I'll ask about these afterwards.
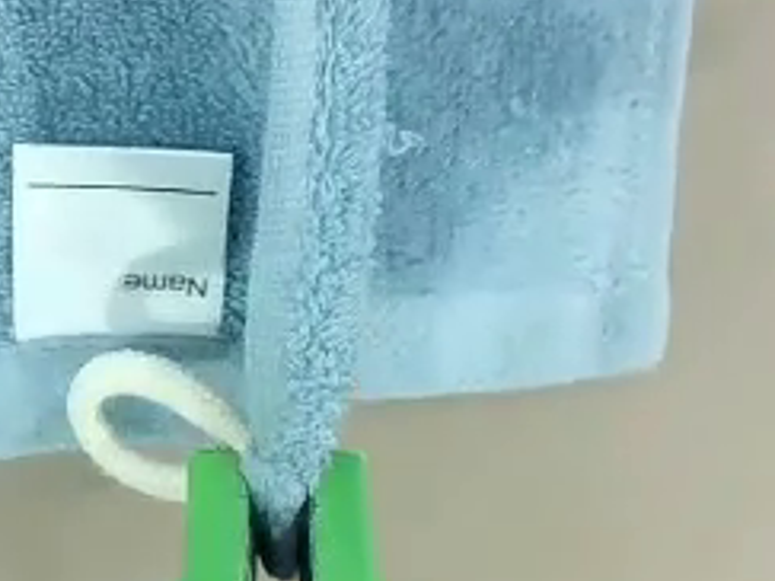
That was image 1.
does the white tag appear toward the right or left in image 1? Left
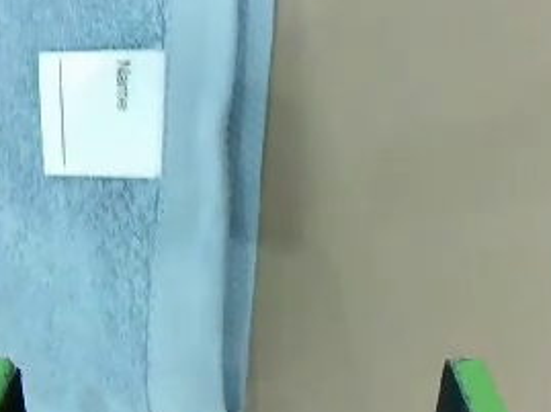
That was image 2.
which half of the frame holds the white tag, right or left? Left
